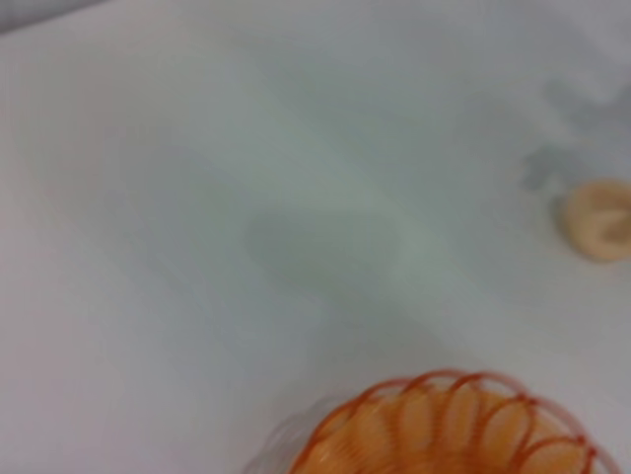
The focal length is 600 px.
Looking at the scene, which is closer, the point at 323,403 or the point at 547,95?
the point at 323,403

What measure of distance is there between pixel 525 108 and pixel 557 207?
0.393 feet

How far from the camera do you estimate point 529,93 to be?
1.927 ft

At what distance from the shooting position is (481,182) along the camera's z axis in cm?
49.1

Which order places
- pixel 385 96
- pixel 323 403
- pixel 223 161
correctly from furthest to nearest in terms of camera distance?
pixel 385 96 > pixel 223 161 > pixel 323 403

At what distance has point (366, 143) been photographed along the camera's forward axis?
1.556ft

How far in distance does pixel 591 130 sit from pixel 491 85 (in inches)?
4.19

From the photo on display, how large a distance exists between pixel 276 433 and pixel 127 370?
0.085 m

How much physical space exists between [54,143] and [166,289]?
0.123m

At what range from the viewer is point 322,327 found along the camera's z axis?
0.368m

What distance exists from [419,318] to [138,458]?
193 mm

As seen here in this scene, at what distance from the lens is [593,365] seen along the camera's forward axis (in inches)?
16.44

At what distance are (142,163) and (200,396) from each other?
0.530 ft

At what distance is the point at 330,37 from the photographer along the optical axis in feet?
1.770

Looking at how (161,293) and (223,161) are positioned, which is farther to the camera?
(223,161)

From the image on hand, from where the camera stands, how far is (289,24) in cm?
53.1

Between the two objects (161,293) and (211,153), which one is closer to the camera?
(161,293)

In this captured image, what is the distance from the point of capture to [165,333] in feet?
1.099

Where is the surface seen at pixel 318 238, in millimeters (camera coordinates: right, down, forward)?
(7, -1, 406)

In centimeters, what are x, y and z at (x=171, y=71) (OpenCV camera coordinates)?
(-10.3, -12.6, 45.2)

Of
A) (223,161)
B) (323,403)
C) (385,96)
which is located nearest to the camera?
(323,403)

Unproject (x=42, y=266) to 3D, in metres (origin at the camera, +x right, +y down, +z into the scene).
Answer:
(-0.147, 0.015, 0.336)

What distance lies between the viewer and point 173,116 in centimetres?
42.8
